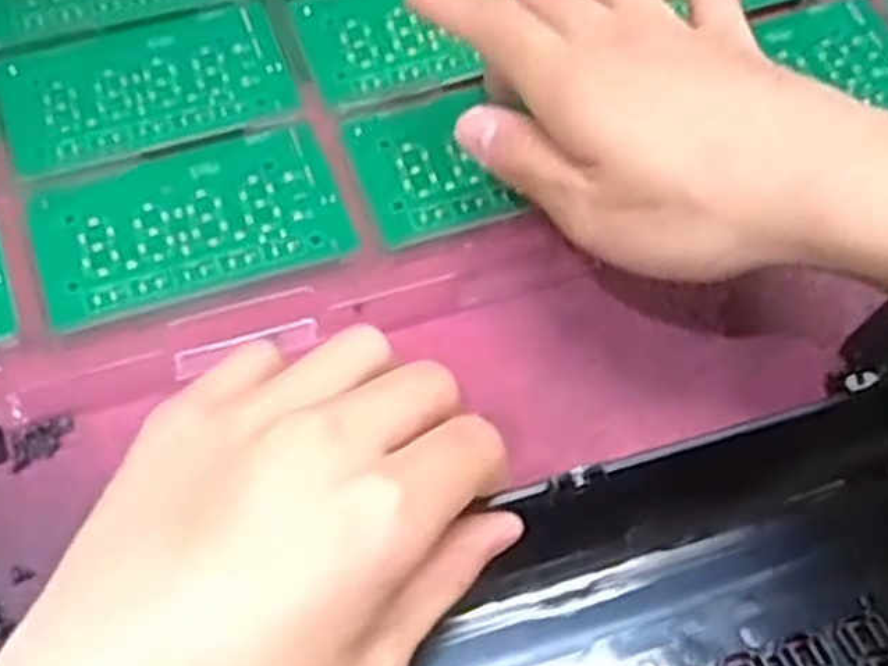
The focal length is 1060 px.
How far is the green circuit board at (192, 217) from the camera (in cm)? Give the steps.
Endpoints: (35, 264), (336, 182)
Actual size: about 10.9 cm
Size in the image = sqrt((336 - 35)^2 + (264 - 182)^2) = 312 px
Distance = focal length * actual size / size in the image = 1060 * 10.9 / 312 = 37.0 cm
